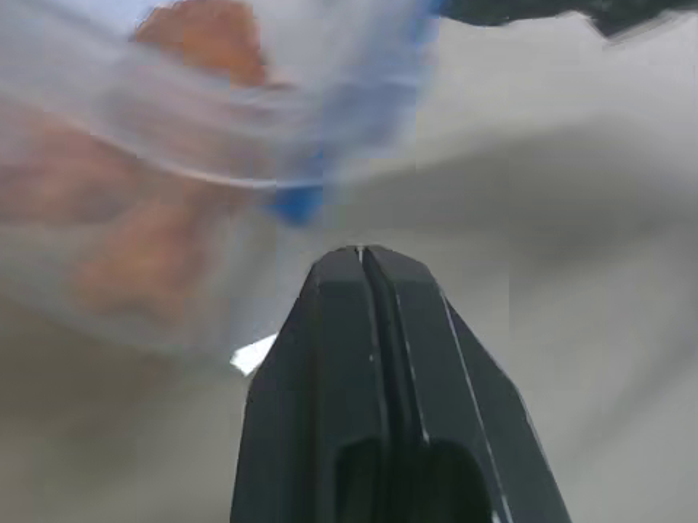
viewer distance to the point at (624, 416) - 183 mm.
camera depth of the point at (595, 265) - 219 mm.
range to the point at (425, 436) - 59 mm.
